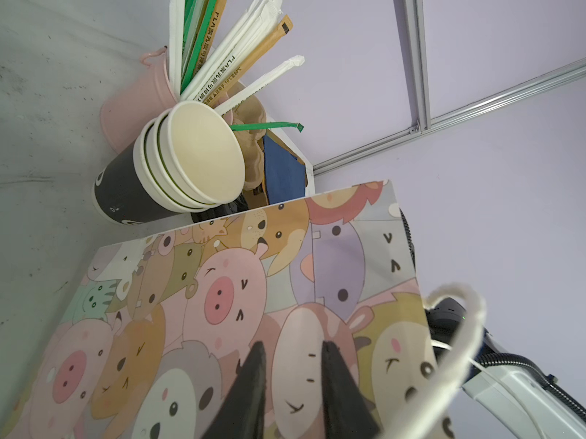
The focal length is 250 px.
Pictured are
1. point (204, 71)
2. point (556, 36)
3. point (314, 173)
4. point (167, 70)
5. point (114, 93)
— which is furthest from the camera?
point (314, 173)

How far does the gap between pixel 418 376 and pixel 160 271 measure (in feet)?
0.572

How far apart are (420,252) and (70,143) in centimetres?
78.5

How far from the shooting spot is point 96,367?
0.168 m

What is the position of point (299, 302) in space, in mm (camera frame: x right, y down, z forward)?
(3, 38, 120)

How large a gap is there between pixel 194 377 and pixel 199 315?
0.030 m

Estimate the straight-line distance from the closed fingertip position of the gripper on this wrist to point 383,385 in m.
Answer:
0.031

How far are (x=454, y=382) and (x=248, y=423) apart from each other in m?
0.063

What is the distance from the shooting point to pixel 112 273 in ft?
0.700

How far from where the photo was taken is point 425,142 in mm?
793

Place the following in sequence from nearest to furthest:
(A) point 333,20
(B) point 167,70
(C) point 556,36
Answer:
(B) point 167,70 → (A) point 333,20 → (C) point 556,36

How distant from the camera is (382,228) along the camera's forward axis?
0.390 feet

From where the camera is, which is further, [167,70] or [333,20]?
[333,20]

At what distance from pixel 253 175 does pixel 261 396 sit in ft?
1.225

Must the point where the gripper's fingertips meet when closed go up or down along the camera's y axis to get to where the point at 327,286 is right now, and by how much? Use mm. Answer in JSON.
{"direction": "up", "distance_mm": 20}

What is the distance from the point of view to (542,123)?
0.650 meters

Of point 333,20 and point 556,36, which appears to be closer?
point 333,20

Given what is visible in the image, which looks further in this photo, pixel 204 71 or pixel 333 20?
pixel 333 20

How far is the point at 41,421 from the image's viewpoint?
16.7 cm

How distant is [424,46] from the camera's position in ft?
1.776

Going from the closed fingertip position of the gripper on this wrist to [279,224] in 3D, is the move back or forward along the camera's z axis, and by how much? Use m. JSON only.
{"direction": "forward", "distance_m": 0.058}

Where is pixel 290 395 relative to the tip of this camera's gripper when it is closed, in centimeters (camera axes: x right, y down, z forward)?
(-0.3, 1.7, 0.4)

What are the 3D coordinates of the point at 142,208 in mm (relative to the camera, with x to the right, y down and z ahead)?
(-139, -10, 231)

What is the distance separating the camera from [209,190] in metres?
0.215

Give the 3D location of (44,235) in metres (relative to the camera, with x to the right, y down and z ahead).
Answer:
(-0.219, 0.013, 0.222)

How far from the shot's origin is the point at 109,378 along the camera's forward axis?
6.17 inches

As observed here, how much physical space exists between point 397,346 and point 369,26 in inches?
24.90
